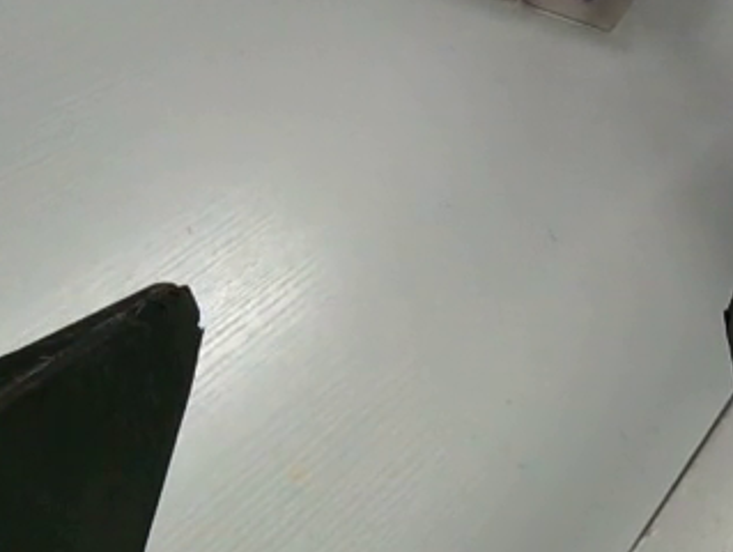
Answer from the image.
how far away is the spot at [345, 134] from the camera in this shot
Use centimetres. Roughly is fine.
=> 53cm
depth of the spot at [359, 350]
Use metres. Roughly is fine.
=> 0.46m
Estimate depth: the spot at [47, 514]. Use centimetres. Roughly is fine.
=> 11cm
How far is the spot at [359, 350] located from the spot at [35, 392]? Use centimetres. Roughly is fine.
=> 36cm
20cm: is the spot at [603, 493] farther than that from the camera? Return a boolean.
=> true
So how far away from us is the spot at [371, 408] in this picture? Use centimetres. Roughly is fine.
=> 45cm
